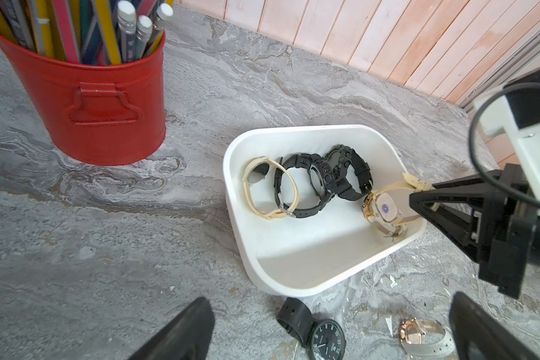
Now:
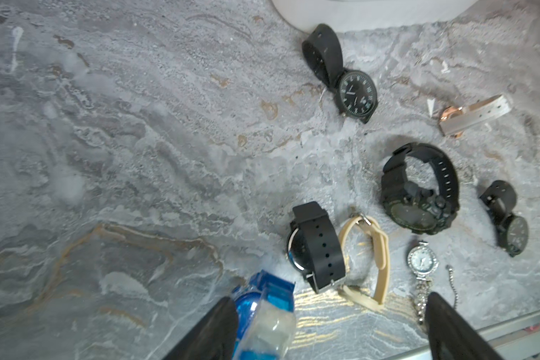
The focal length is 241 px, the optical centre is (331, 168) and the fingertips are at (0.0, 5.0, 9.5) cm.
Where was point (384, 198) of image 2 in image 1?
out of view
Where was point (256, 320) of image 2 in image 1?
out of view
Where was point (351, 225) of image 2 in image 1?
out of view
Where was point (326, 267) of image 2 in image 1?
out of view
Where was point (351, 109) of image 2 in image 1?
out of view
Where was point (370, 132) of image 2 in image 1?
out of view
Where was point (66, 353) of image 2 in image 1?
out of view
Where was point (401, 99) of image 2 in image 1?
[364, 327]
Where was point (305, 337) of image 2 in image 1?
out of view
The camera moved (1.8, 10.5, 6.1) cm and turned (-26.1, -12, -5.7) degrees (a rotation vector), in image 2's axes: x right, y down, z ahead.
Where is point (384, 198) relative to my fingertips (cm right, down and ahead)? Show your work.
Same point in image 1: out of view, so can't triangulate
Estimated depth ≈ 20.6 cm
Right of the camera ≈ 4.6 cm
Down from the camera ≈ 2.4 cm
From the fingertips = (right, down, depth) - fingertips = (4.6, 2.4, 20.6) - (0.0, 5.0, 9.5) = (4.6, -2.6, 11.1) cm
Is that point where the fingertips would close? no
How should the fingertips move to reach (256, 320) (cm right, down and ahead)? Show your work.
Same point in image 1: out of view, so can't triangulate
Estimated depth ≈ 12.3 cm
Right of the camera ≈ -3.8 cm
Down from the camera ≈ 7.2 cm
From the fingertips = (right, down, depth) - fingertips = (-3.8, 7.2, 12.3) - (0.0, 5.0, 9.5) = (-3.8, 2.2, 2.8) cm
Is that point where the fingertips would close? no
